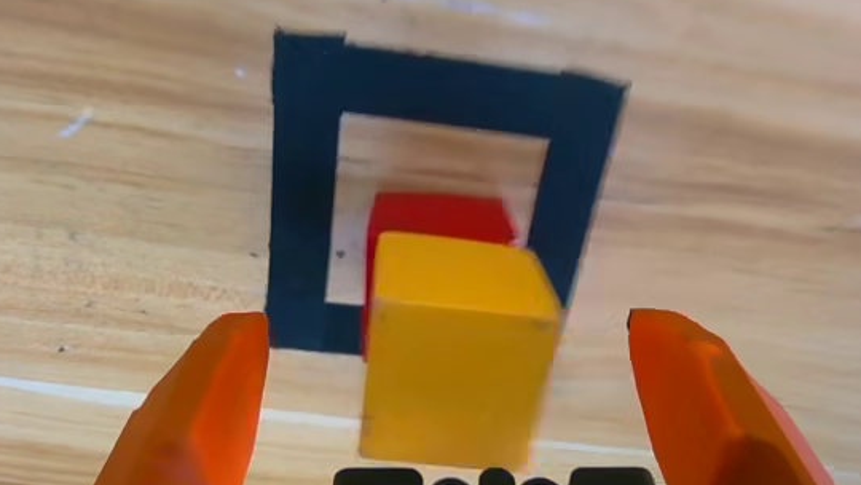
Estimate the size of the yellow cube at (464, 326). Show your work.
Actual size: about 5.1 cm
Opposite edges: (452, 465), (472, 241)
Apparent size = sqrt((472 - 452)^2 + (465 - 241)^2) = 225 px
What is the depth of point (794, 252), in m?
0.20
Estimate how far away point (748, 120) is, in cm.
18.6
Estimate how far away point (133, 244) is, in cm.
20.2
